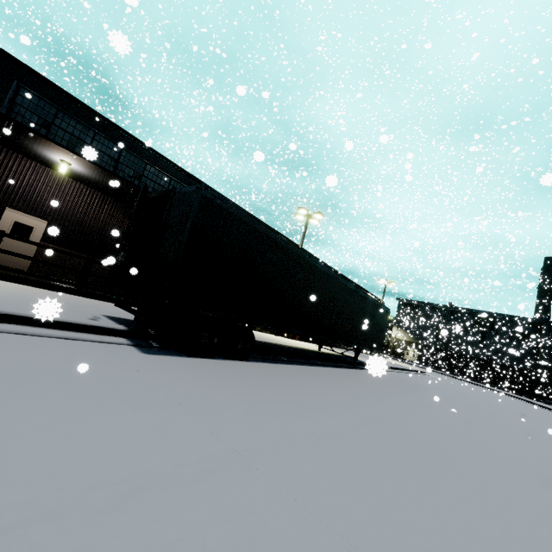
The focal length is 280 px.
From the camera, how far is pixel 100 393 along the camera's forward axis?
3.27 meters

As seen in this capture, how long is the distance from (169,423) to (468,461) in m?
4.88

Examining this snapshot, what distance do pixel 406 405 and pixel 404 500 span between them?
6.00 meters

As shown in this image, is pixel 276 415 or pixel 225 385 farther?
pixel 225 385

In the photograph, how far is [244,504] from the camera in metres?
2.09

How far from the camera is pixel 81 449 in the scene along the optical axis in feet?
7.18

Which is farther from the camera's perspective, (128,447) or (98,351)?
(98,351)

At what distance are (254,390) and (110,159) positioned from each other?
13482 millimetres

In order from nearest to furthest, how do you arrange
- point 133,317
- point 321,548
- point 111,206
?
point 321,548 < point 133,317 < point 111,206

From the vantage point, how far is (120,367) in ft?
14.3

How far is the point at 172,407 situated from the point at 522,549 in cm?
374

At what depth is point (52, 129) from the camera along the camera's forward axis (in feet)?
37.9

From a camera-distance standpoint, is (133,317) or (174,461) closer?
(174,461)

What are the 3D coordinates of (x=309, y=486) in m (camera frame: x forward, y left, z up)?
(2.59, -0.31, -1.97)

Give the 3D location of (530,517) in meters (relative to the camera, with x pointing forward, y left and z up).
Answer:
(3.16, -2.91, -2.77)

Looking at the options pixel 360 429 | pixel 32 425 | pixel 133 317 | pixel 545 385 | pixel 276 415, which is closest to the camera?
pixel 32 425

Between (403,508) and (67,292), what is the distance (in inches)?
492

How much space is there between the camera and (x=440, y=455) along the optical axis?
4.50m

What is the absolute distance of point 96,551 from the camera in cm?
144

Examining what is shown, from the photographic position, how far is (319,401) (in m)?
5.80

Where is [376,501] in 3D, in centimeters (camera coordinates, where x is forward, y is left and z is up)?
(263, -96, -215)

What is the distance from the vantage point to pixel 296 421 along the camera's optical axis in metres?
4.18

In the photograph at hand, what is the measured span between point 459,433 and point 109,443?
7.38 m
